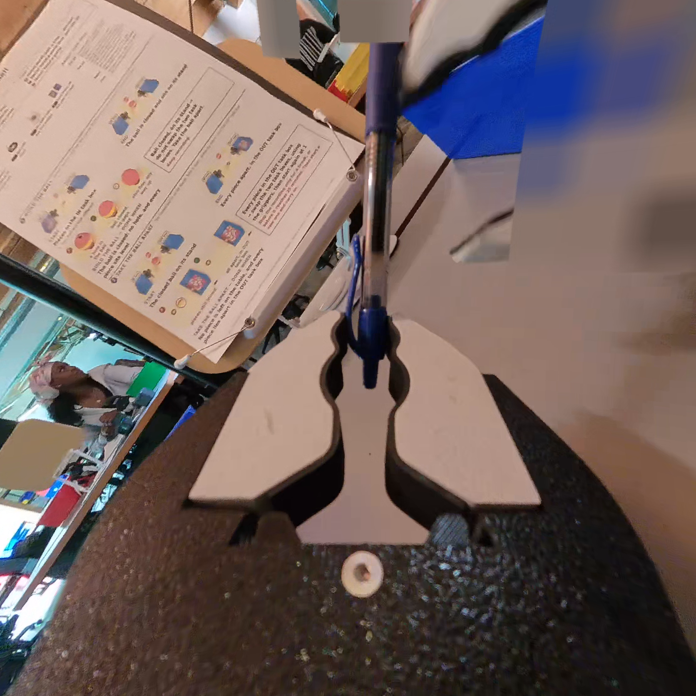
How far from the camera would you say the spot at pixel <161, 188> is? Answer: It's 37.4 cm away.
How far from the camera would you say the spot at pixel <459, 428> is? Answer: It's 7.6 cm away.
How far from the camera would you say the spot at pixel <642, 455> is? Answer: It's 13.0 cm away.
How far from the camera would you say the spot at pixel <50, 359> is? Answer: It's 476.2 cm away.
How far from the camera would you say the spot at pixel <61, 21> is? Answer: It's 41.4 cm away.
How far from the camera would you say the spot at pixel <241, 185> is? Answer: It's 37.1 cm away.
